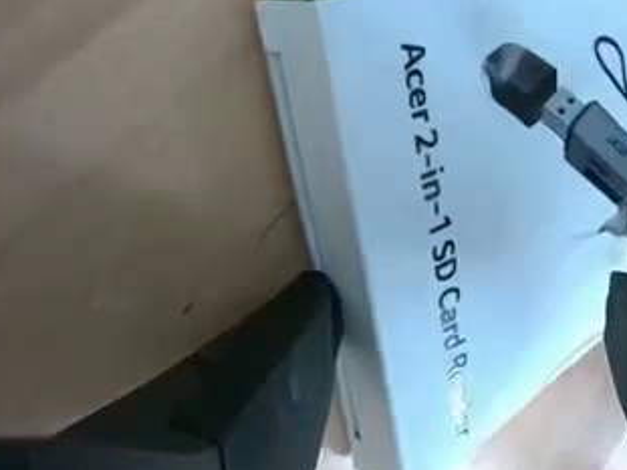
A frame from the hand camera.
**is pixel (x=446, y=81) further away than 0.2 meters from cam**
No.

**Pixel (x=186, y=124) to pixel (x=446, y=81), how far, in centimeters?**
3.6 centimeters.

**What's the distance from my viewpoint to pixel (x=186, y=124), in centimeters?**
9.3 centimeters.

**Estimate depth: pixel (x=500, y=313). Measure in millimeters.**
107 millimeters.

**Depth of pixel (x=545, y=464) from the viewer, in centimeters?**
18.3 centimeters.

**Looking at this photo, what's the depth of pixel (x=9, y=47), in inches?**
3.1 inches.

